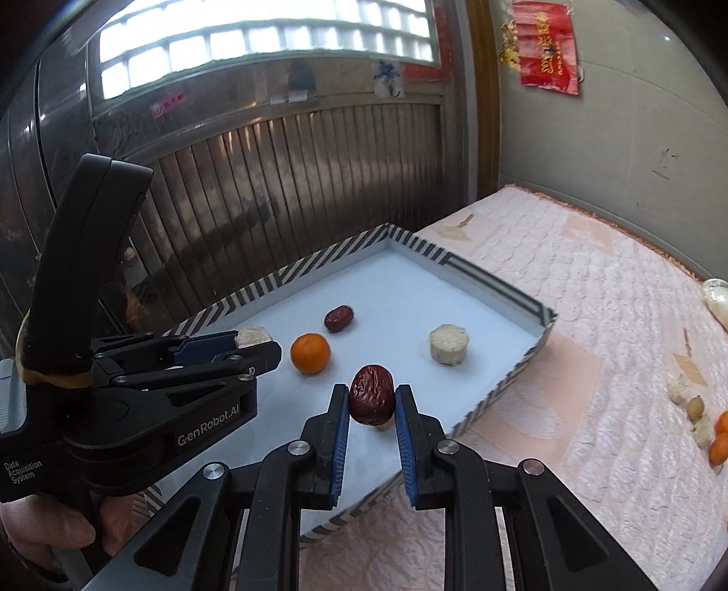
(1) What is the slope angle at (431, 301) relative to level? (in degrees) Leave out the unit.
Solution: 2
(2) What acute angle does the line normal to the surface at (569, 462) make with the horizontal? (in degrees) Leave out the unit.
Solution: 90
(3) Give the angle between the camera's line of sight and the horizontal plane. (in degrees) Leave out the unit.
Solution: 38
